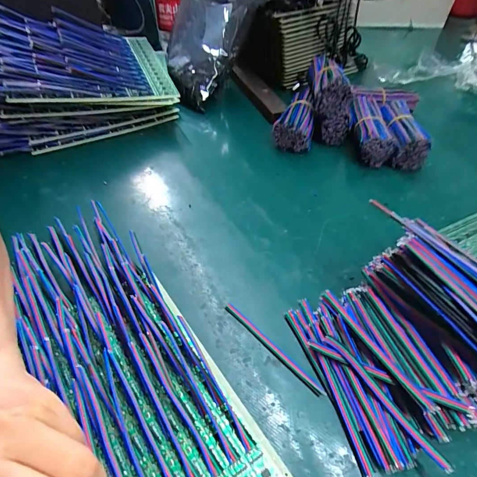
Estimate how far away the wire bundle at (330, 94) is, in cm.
42.1
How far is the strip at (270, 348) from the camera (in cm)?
24.5
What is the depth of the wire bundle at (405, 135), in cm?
39.6
